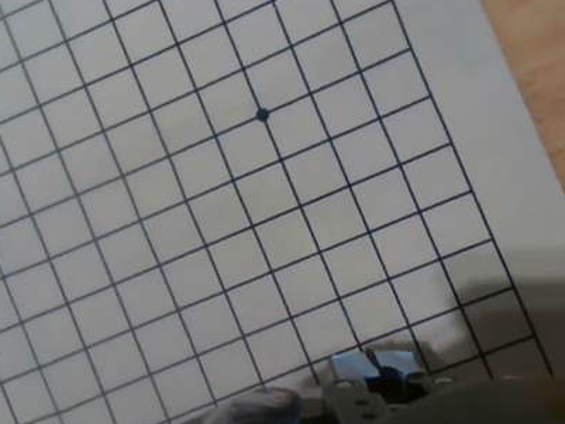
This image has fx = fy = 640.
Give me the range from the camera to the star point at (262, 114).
about 29.0 cm
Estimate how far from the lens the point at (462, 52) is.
about 28.3 cm
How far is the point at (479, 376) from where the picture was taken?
about 28.2 cm
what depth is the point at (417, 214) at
about 28.4 cm
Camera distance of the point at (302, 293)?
about 28.8 cm
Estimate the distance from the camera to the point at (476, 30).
about 28.2 cm
